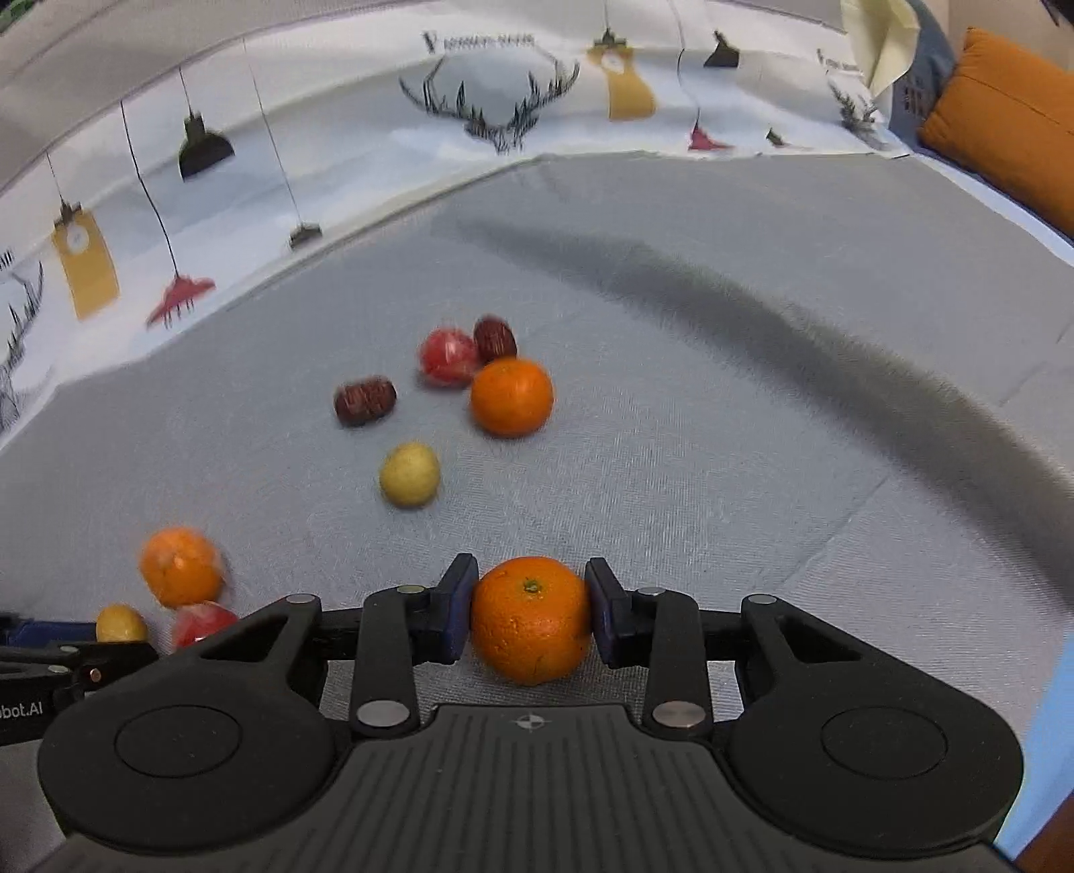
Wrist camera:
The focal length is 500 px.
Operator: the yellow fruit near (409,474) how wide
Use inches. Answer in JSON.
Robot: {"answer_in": 1.0}
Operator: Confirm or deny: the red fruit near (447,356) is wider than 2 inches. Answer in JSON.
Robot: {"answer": false}
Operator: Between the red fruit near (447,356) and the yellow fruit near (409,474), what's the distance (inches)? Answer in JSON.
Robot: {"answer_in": 2.9}
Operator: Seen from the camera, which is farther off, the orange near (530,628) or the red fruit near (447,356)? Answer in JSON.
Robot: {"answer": "red fruit"}
